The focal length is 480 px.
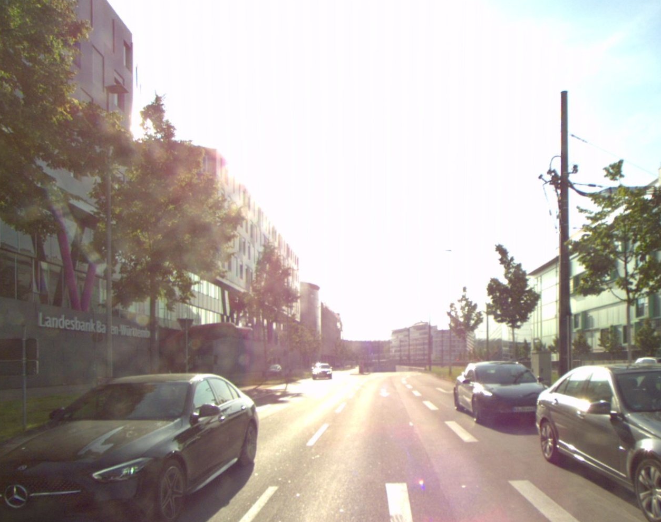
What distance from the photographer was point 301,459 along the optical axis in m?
7.92

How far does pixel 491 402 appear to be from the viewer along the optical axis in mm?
10155

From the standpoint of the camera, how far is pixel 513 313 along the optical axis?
20.3 metres

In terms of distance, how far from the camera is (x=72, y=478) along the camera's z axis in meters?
4.00

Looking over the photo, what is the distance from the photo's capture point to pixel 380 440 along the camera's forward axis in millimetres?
9398

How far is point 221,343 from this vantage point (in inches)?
2386

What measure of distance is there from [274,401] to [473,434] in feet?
40.4

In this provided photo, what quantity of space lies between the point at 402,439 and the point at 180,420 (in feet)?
16.4

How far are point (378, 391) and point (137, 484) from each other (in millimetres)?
21168

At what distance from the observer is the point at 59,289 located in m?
34.0

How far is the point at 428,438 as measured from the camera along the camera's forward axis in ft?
30.9

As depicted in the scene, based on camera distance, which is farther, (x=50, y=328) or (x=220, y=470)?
(x=50, y=328)

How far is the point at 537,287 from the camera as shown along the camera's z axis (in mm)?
21459

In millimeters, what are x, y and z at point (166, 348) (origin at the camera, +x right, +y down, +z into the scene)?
(-17083, 9541, 52329)

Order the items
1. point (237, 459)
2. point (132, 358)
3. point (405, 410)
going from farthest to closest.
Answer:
point (132, 358)
point (405, 410)
point (237, 459)

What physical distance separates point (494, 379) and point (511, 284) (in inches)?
345

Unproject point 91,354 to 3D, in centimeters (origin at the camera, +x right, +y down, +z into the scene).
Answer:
(-1614, 659, 3405)

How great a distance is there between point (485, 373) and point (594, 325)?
69.1 meters

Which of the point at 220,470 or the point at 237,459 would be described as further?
the point at 237,459

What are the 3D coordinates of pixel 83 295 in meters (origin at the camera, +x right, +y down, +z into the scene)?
(-16.56, 2.64, 34.84)

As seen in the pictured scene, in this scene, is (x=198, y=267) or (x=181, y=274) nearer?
(x=198, y=267)

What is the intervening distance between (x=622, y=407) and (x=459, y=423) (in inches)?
266

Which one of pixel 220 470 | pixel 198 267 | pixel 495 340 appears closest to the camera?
pixel 220 470
